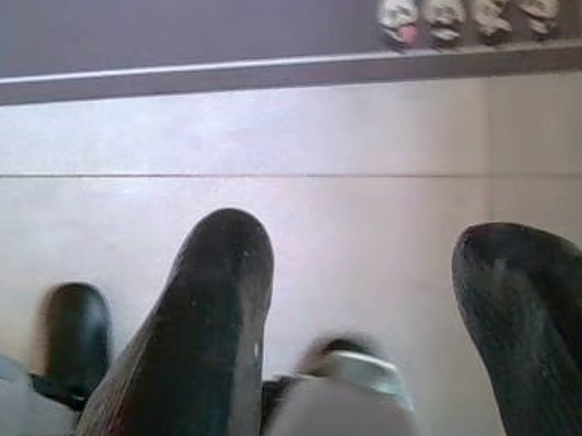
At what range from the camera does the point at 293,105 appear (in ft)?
2.131

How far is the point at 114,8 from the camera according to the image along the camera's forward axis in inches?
26.93

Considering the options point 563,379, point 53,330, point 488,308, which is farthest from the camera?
point 53,330

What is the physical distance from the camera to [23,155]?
2.185 ft

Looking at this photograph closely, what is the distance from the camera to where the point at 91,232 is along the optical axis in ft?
2.154

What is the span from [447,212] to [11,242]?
0.462 m

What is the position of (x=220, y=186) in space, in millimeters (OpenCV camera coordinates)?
(-74, -33, 647)

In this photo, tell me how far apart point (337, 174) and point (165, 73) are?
21.5 centimetres

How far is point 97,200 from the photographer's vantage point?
658 millimetres

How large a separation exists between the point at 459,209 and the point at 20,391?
0.432 metres

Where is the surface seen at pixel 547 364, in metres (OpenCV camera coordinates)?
(0.030, 0.017, 0.070)

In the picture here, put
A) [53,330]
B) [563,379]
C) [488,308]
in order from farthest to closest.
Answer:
[53,330] > [488,308] > [563,379]

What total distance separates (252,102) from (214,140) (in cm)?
5.7

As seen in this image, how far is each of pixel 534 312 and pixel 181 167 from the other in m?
0.600

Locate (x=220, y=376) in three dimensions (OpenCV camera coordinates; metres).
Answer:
(-0.007, 0.016, 0.061)

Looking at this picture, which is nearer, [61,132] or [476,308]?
[476,308]

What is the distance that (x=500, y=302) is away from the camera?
0.272 feet

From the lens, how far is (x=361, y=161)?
0.636 metres

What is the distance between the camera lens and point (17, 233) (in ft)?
2.167

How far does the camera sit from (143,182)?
2.151ft

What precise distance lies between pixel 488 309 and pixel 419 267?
0.548 m

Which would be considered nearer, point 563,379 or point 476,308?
point 563,379
